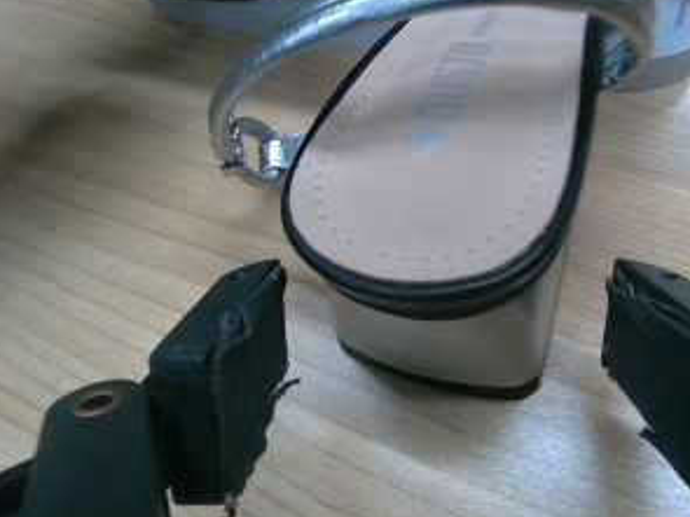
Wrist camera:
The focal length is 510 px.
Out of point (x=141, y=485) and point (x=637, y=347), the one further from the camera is point (x=637, y=347).
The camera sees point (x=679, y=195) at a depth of 13 cm.
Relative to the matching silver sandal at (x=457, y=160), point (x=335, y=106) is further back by 2 cm.
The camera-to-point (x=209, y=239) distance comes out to 16 cm.
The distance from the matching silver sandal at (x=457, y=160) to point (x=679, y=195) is 8 cm.
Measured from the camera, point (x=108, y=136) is 21 cm away.
